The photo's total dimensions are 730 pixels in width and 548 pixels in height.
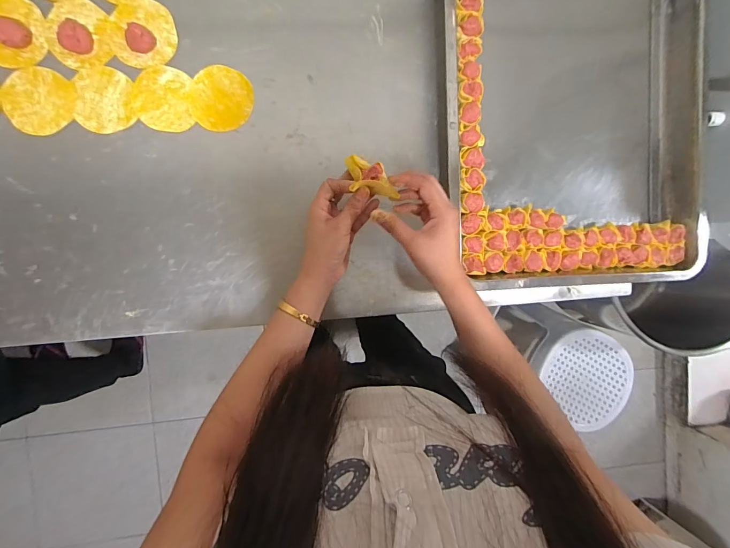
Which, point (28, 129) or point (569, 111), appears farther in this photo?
point (569, 111)

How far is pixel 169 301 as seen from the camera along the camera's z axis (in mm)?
498

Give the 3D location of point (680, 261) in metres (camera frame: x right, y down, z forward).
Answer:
(0.473, -0.019, 0.550)

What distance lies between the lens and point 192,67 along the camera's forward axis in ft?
1.58

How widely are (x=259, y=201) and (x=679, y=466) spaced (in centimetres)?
181.8

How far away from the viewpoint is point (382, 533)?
0.19 meters

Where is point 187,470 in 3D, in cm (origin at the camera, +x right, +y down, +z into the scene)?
(-15.8, 17.5, 32.6)

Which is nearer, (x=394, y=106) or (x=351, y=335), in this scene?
(x=394, y=106)

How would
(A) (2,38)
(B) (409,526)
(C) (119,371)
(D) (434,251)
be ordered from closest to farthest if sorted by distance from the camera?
(B) (409,526)
(D) (434,251)
(A) (2,38)
(C) (119,371)

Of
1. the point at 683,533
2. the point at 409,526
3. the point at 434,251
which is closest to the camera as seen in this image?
the point at 409,526

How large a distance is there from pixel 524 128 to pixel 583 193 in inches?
5.40

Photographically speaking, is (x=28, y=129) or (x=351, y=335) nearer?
(x=28, y=129)

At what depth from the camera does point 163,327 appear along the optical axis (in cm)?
49.7

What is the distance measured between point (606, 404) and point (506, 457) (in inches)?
37.08

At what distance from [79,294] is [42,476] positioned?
3.791ft

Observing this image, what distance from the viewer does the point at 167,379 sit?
4.138ft

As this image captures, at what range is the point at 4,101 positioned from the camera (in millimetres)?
456

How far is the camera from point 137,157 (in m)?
0.48

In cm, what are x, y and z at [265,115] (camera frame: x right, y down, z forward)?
(-13.5, -21.5, 49.7)

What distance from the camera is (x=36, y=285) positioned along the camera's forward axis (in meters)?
0.47

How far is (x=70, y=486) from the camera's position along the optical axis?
1.22 m

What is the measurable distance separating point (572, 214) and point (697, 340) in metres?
0.64

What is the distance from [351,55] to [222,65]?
173mm
